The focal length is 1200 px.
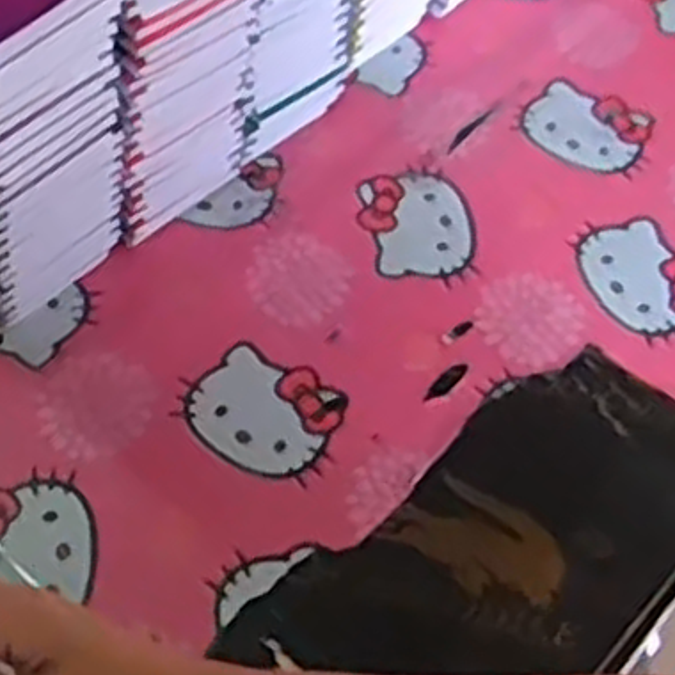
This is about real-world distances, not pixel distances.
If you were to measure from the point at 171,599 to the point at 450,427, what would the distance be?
0.606 ft

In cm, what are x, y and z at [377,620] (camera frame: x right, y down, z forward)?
(1.9, 14.3, 62.7)

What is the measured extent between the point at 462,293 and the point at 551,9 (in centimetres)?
28.4

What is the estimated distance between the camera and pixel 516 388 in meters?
0.71

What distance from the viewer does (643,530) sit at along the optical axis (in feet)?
2.20

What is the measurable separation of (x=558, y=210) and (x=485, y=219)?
50mm

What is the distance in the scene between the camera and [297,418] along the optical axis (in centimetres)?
67.6

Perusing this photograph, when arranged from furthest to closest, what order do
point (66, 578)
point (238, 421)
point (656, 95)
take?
point (656, 95)
point (238, 421)
point (66, 578)

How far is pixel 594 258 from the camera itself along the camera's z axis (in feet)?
2.54

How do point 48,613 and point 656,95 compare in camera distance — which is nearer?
point 48,613

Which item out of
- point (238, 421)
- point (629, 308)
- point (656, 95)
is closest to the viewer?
point (238, 421)

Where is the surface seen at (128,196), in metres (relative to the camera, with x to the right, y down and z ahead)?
(-0.121, -0.082, 0.683)

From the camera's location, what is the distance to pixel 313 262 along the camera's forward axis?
0.74 m

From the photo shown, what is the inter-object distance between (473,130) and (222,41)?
22.9 centimetres

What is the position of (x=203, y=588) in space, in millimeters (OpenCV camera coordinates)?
(-69, 127, 615)

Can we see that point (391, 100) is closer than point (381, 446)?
No

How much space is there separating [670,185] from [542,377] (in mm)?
192

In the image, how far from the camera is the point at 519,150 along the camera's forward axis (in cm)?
82.1

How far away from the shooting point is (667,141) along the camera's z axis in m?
0.84

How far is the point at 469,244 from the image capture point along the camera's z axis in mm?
764

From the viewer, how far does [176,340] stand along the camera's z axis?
2.273 feet

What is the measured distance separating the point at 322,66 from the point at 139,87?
0.635ft

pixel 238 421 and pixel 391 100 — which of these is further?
pixel 391 100
